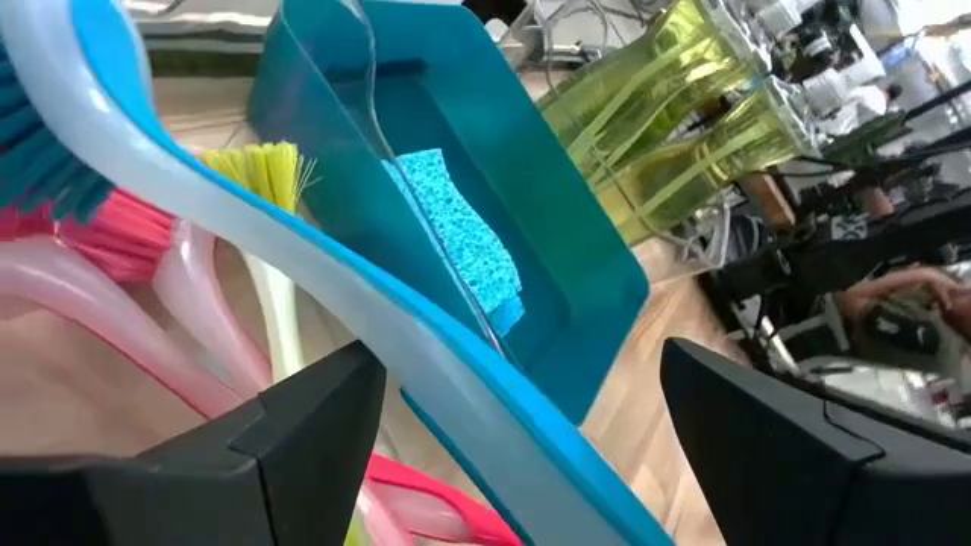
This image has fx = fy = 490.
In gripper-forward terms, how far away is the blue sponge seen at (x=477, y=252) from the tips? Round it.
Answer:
18 centimeters.
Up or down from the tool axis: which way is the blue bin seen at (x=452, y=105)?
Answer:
Go up.
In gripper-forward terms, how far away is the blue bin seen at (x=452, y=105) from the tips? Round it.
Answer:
32 centimeters.
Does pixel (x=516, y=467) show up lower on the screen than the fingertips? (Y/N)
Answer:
Y.
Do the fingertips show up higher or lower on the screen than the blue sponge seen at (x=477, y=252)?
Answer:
The fingertips are lower in the photo.
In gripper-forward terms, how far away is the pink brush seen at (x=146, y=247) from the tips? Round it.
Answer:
6 centimeters.
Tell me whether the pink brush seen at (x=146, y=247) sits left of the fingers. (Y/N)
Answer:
Y
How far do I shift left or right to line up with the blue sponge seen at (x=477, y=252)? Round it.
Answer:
My estimate is 2 centimeters to the left.
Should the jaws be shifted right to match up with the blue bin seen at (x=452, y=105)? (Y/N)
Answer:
N
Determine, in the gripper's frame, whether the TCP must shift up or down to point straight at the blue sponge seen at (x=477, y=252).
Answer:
Move the gripper down.
